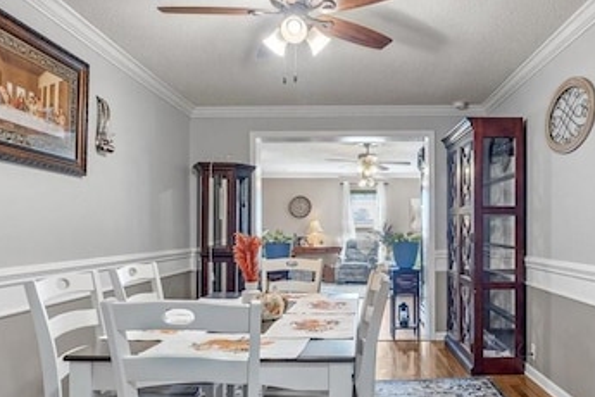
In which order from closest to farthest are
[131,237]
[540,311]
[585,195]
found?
1. [585,195]
2. [540,311]
3. [131,237]

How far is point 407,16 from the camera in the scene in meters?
2.96

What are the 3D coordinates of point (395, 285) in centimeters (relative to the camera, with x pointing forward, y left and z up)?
(508, -106, -93)

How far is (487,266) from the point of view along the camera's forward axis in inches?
153

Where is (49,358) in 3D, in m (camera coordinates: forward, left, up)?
(1.90, 0.88, -0.58)

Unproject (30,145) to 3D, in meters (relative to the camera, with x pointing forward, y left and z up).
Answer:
(2.82, 1.37, 0.26)

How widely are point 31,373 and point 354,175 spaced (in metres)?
9.11

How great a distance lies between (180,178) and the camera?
515cm

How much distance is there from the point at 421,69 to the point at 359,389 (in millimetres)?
2808

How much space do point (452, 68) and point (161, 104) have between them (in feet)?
8.45

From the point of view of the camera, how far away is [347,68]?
3.92m

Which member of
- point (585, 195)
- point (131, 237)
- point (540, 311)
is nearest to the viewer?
point (585, 195)

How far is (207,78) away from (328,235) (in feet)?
25.2

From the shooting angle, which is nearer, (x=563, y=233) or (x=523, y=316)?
(x=563, y=233)

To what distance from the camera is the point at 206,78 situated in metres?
4.36

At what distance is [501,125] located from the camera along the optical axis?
3.76m

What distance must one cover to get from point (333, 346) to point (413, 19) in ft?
7.12

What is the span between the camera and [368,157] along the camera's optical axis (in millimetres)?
7481

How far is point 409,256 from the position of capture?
17.2ft

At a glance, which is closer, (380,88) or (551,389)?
(551,389)

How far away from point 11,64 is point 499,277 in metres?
3.50

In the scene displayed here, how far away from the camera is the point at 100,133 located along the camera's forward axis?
358cm
